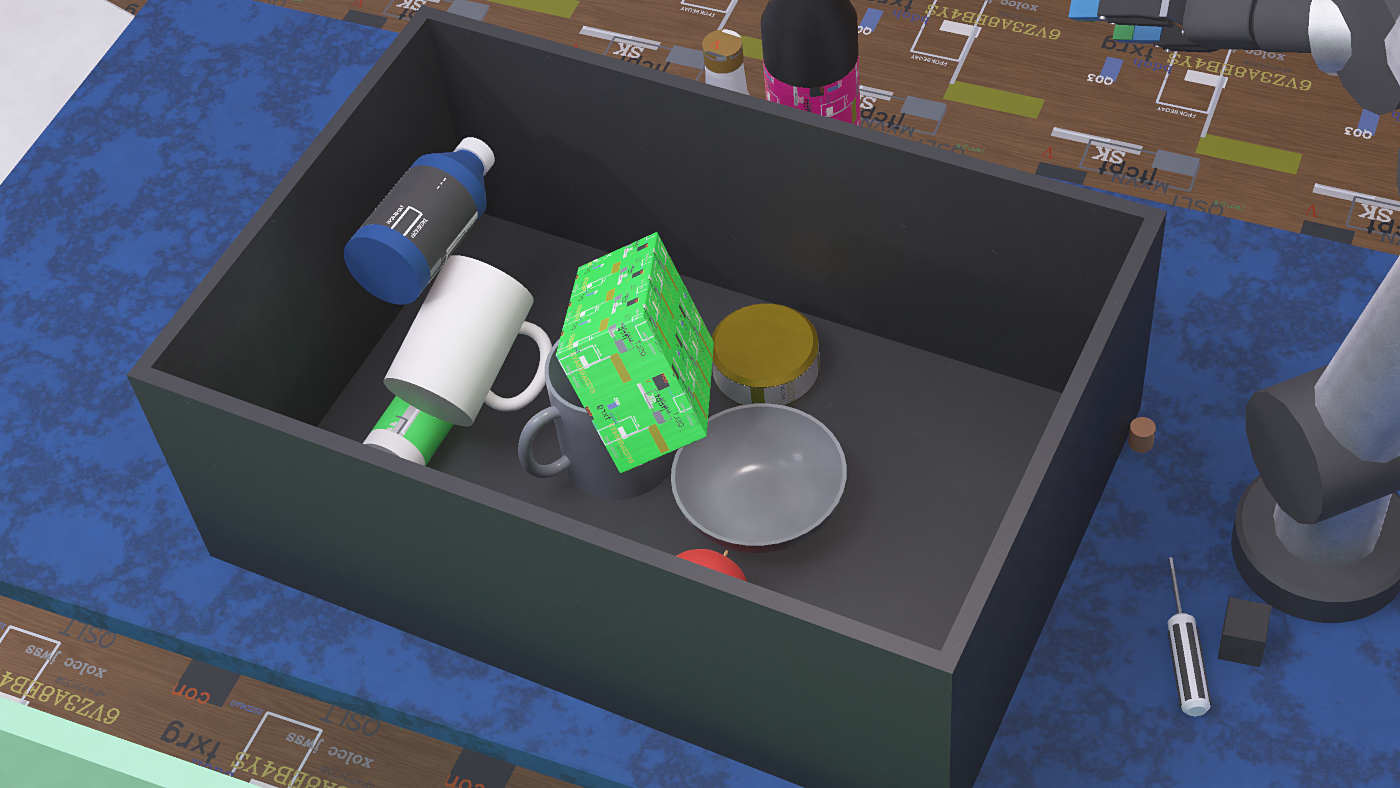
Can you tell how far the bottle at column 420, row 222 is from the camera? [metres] 1.56 metres
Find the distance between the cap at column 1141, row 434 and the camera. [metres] 1.59 metres
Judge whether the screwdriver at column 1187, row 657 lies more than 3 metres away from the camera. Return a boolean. False
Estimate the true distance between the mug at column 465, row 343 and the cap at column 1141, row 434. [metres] 0.51 metres
